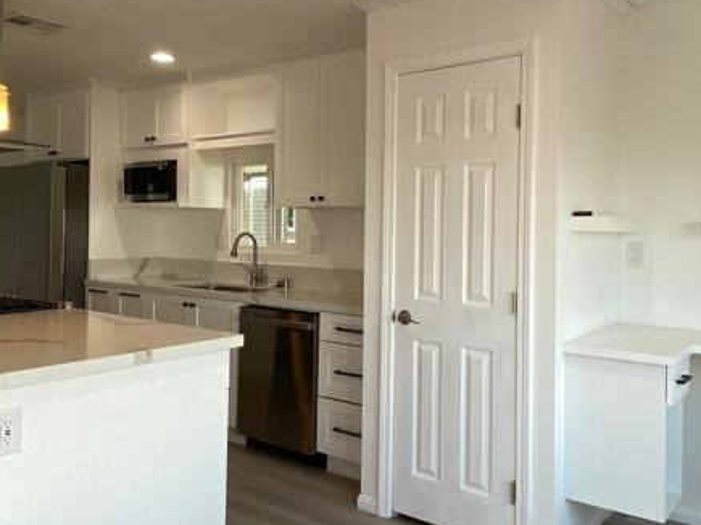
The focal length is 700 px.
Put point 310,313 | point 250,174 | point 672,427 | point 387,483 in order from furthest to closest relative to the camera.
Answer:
point 250,174 → point 310,313 → point 387,483 → point 672,427

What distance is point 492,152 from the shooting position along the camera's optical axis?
2856 millimetres

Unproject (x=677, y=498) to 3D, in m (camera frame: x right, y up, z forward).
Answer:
(1.33, -0.95, 2.83)

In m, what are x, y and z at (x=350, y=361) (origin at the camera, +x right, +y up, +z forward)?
(0.01, -0.53, 3.84)

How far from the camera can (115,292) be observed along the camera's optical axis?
5.17m

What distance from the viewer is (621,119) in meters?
3.30

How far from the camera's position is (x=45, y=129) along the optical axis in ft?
18.6

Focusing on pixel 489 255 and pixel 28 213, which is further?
pixel 28 213

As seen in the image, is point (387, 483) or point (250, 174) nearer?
point (387, 483)

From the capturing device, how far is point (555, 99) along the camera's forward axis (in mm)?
2706

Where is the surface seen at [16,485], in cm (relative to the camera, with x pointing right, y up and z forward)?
(-91, -61, 199)

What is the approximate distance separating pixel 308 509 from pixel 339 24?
2.45m

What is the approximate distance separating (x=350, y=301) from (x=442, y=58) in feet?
5.65

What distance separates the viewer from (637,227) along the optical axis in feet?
10.1

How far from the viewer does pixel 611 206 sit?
325 cm

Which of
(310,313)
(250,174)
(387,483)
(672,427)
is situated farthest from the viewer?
(250,174)

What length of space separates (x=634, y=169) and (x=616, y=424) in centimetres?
126

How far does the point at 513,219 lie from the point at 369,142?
0.81 meters

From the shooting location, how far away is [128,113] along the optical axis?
5.41 metres

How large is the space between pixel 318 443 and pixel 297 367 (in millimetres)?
436

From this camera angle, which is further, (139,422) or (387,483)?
(387,483)

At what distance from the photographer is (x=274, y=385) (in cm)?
414

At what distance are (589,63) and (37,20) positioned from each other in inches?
111
